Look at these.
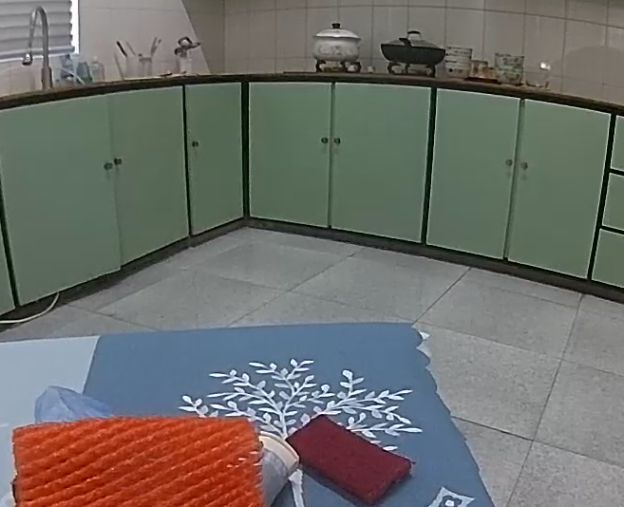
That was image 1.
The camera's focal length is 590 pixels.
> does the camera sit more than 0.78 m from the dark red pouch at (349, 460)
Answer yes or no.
No.
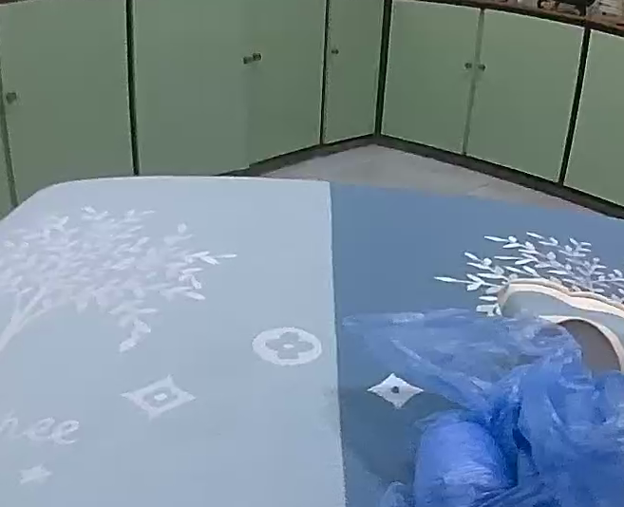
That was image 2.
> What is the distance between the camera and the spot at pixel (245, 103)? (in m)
2.10
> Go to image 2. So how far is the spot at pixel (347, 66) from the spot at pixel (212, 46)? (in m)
0.77
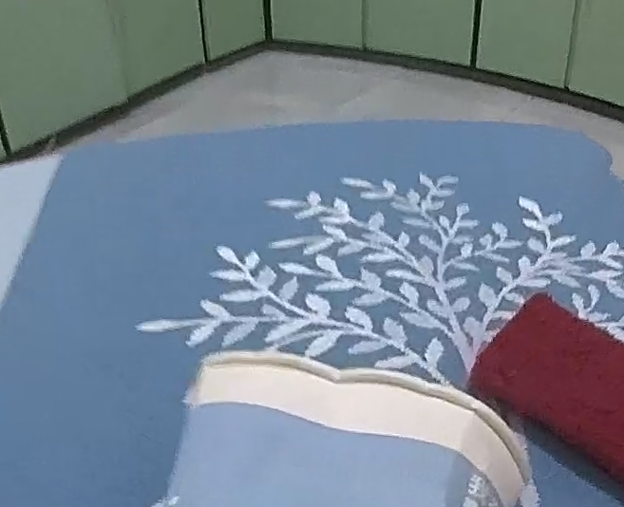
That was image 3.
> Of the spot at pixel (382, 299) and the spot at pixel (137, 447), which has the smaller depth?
spot at pixel (137, 447)
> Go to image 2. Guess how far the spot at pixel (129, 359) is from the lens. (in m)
0.27
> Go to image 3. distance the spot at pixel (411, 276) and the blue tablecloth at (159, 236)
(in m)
0.11
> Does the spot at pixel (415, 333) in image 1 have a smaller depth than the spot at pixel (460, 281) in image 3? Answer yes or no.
No.
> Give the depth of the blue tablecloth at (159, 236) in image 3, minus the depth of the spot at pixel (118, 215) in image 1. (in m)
-1.94
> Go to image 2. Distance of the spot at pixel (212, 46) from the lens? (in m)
1.90
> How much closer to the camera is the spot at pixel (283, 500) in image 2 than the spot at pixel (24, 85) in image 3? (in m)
1.37
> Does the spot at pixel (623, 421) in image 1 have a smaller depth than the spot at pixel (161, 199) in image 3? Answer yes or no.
No.
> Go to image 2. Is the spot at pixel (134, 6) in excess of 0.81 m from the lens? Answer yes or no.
Yes.
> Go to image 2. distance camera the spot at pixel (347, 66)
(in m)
2.48
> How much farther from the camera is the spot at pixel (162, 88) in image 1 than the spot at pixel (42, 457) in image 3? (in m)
2.13
